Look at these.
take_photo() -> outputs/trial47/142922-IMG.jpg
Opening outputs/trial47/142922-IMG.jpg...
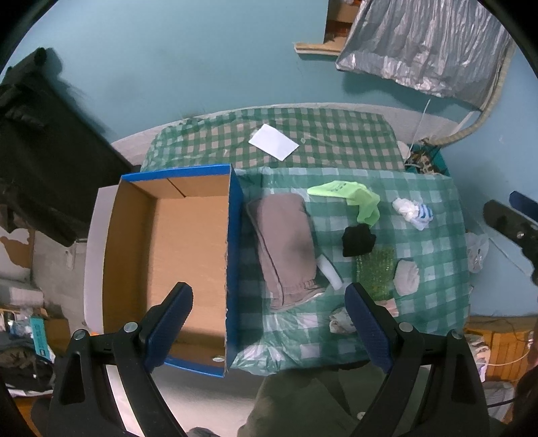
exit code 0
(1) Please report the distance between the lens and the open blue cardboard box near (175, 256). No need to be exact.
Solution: ~365 mm
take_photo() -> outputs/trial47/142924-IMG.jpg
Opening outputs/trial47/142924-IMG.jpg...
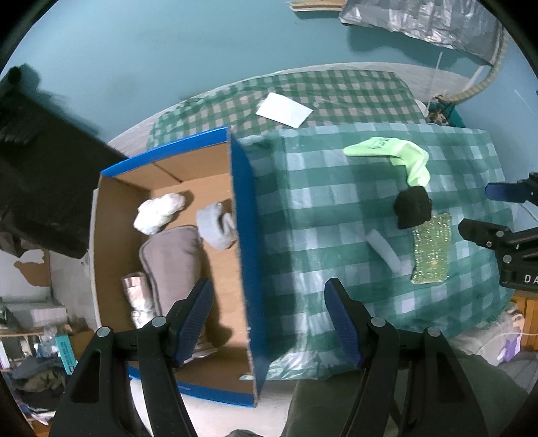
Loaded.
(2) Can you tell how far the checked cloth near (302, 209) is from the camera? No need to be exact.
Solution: ~282 mm
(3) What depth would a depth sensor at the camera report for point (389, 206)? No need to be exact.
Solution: ~262 mm
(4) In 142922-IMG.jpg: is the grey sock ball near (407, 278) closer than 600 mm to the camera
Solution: yes
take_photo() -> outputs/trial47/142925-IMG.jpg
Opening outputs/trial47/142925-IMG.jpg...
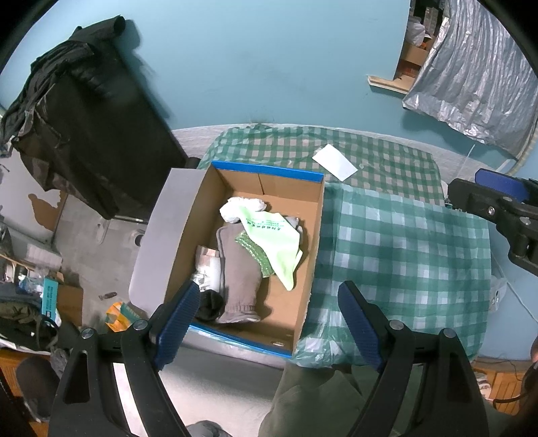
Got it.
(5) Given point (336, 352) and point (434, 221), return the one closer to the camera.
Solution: point (336, 352)
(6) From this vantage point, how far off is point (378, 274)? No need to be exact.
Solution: ~369 mm
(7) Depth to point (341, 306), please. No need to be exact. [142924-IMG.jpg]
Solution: ~86 mm
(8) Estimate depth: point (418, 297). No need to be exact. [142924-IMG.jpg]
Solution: ~232 mm
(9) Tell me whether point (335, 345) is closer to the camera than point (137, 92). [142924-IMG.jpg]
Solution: yes
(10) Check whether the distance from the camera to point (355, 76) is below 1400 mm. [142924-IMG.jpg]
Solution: yes
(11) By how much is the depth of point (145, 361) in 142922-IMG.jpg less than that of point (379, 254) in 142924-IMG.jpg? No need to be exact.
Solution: 200 mm
